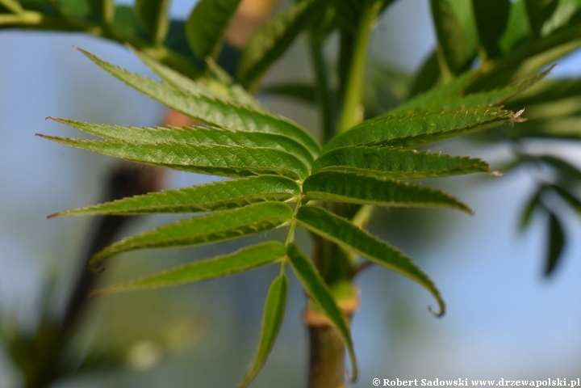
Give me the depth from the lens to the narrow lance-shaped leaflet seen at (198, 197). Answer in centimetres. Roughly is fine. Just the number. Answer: 11
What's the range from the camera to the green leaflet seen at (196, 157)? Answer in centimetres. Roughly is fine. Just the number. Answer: 11
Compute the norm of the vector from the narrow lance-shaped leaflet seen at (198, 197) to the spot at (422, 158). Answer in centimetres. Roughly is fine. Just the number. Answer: 4
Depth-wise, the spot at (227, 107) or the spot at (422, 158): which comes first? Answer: spot at (422, 158)
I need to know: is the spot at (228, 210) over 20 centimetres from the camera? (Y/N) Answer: N
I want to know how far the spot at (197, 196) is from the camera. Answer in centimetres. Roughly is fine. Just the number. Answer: 11
